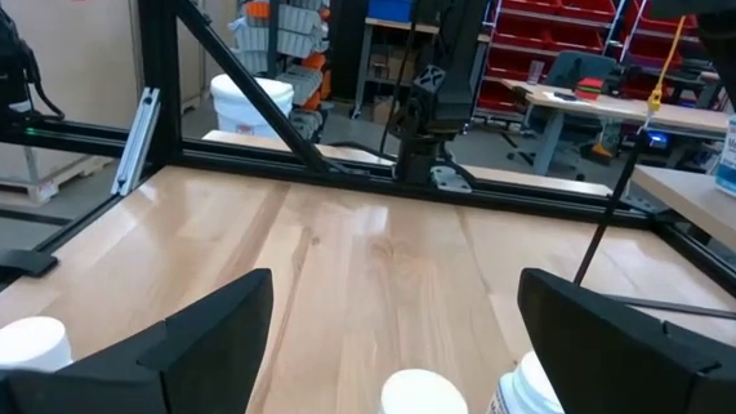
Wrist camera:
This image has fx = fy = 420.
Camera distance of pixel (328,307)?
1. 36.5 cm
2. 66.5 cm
1
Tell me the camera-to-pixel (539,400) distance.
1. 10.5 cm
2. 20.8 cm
2
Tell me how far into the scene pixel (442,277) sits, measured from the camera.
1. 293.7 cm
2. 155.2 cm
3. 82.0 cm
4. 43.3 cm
4
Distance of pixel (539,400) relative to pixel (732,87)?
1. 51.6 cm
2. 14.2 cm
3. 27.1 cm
3
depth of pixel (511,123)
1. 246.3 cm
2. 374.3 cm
2
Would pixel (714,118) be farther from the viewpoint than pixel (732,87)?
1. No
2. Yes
2
